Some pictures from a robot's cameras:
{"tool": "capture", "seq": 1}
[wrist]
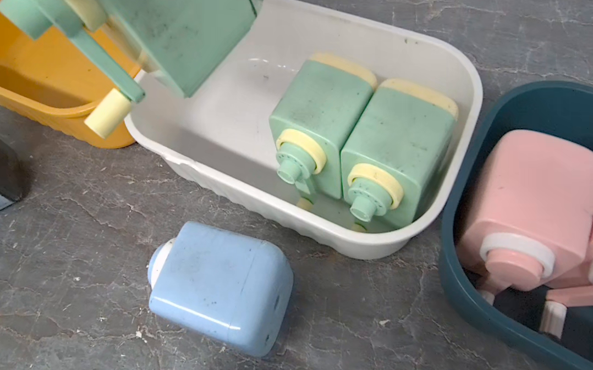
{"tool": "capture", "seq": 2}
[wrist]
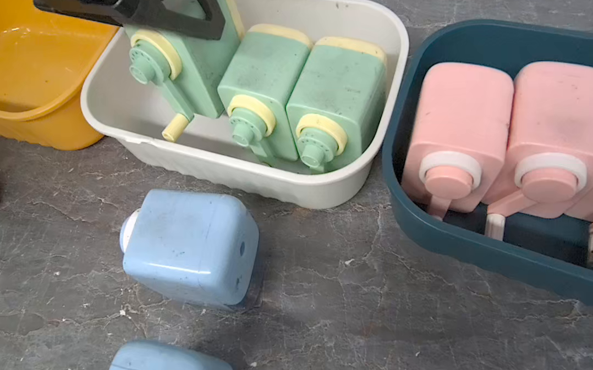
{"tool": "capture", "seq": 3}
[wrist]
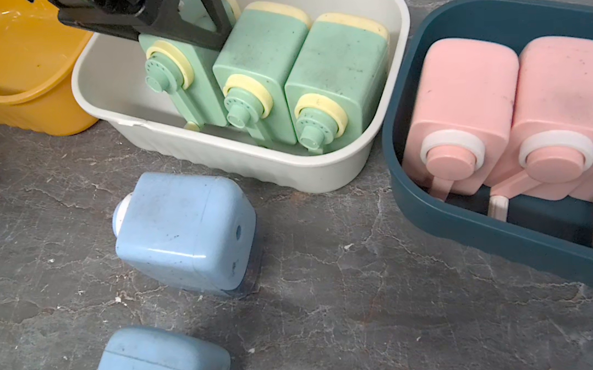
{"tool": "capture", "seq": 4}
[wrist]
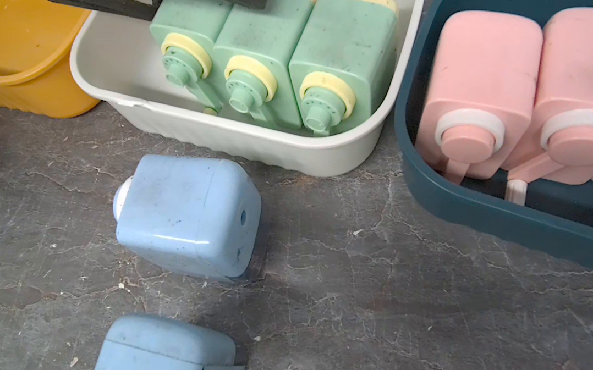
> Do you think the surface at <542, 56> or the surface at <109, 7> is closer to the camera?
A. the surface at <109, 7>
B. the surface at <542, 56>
B
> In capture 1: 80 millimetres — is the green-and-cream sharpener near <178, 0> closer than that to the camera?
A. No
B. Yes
A
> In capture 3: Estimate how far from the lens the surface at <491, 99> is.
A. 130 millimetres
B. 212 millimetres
B
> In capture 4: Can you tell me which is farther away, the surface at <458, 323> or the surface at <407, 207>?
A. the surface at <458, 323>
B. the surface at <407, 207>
B
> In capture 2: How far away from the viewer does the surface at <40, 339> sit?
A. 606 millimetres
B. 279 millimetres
B
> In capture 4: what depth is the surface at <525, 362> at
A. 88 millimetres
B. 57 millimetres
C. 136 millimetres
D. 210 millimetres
D
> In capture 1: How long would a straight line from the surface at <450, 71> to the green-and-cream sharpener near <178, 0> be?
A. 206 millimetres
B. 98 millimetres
A
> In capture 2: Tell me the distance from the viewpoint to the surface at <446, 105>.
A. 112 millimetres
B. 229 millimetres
B
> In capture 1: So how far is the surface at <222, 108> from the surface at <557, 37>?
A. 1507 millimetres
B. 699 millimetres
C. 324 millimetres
C
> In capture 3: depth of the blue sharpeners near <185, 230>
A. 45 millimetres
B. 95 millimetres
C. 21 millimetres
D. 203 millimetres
D
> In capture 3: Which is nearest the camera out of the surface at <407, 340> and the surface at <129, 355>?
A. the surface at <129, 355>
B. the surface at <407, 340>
A
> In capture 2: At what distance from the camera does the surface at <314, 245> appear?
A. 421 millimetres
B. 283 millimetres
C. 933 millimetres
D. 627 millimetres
B
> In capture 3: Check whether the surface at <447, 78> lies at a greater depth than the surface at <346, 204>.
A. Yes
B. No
B
